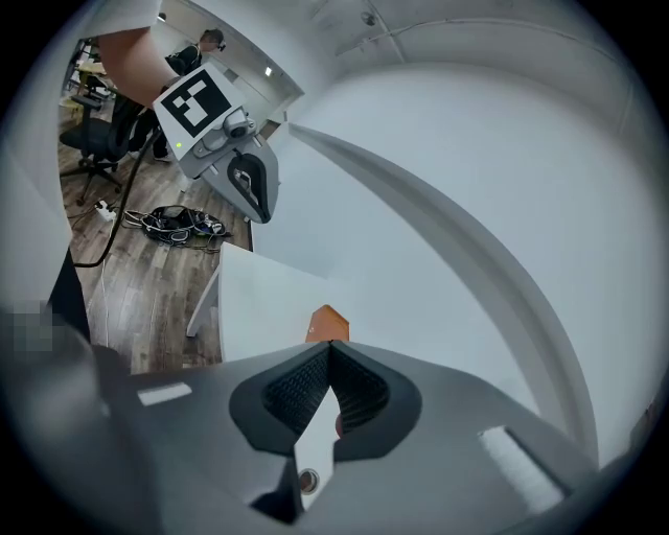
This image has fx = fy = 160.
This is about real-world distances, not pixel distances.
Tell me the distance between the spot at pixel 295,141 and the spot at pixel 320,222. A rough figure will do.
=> Approx. 176 cm.
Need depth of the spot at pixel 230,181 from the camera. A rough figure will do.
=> Approx. 16 cm.
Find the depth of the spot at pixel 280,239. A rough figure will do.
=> Approx. 133 cm.
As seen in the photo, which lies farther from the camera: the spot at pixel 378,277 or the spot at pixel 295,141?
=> The spot at pixel 295,141.
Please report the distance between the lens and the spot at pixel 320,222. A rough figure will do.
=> Approx. 108 cm.
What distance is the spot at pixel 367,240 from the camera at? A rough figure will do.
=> Approx. 80 cm.
